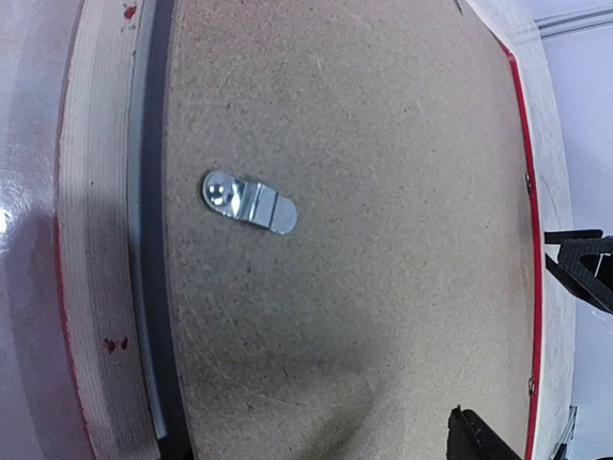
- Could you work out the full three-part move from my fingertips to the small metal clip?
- Left by 2.6 centimeters, then up by 5.4 centimeters, then forward by 3.1 centimeters
